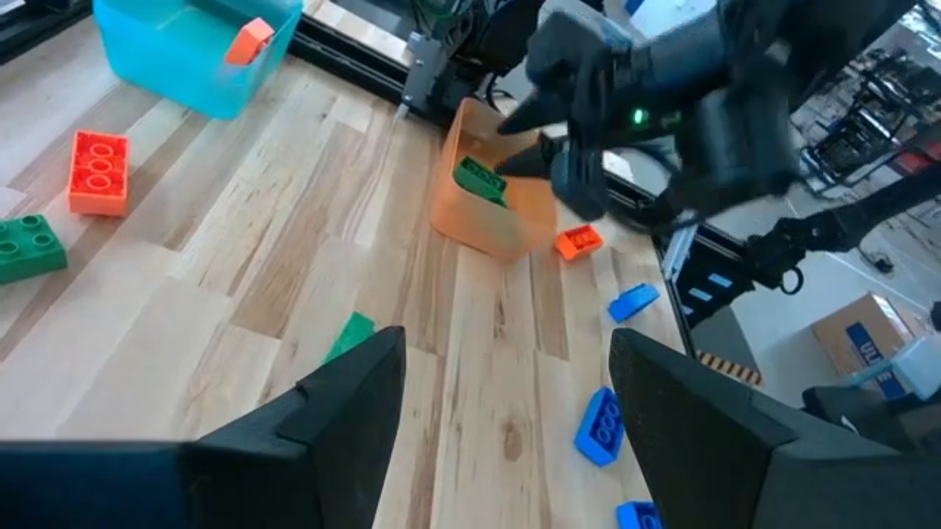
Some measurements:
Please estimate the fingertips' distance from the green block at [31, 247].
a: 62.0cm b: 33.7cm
b: 33.7cm
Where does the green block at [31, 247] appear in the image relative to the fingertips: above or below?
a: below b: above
b: above
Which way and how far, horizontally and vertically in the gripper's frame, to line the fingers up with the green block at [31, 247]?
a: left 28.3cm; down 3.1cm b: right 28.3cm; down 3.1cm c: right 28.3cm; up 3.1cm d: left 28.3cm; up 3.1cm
a: left 28.3cm; down 3.1cm
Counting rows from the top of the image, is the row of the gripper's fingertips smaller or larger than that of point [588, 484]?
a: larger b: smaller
b: smaller
